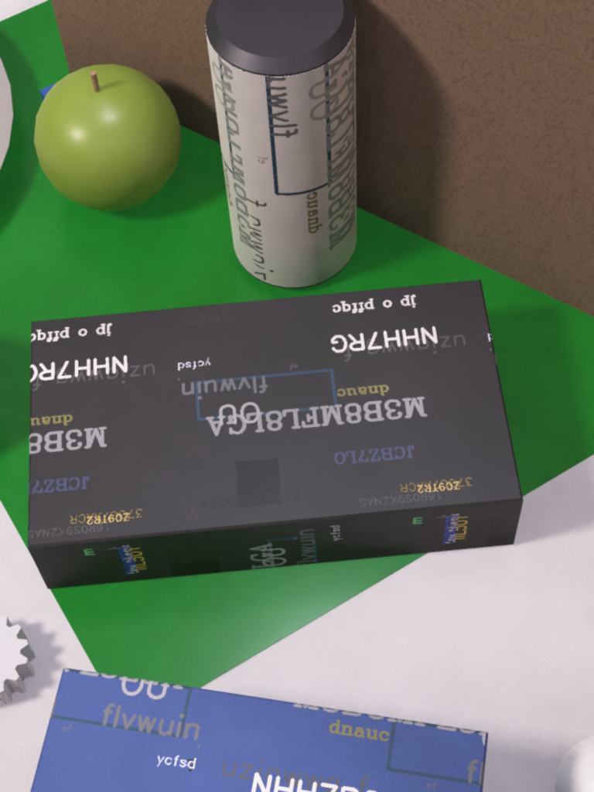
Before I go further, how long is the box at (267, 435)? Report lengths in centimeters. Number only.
17.5

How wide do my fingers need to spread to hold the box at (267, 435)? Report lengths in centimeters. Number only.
10.3

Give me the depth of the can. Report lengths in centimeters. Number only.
49.7

